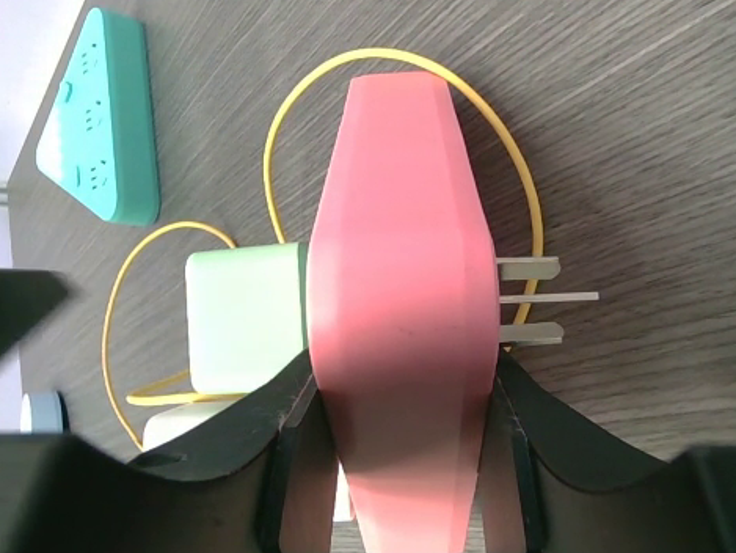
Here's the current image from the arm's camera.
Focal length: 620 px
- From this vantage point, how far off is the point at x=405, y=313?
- 9.7 centimetres
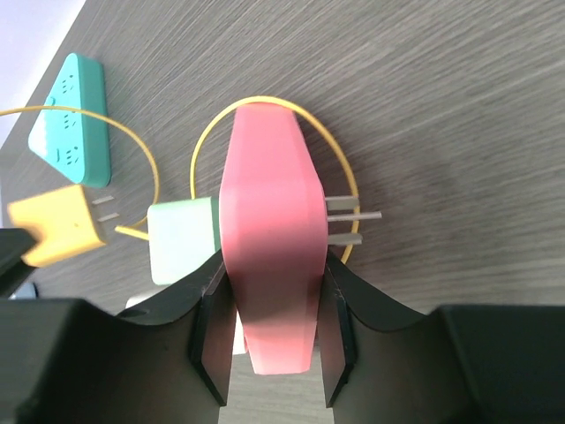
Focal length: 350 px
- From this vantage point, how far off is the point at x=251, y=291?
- 11.2 centimetres
